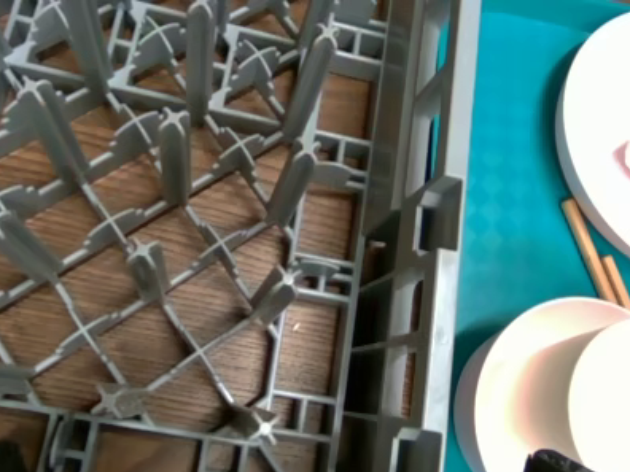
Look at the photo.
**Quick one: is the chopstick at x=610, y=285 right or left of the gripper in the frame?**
right

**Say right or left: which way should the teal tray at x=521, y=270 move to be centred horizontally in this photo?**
left

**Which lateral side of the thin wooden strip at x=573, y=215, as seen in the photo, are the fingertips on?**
left

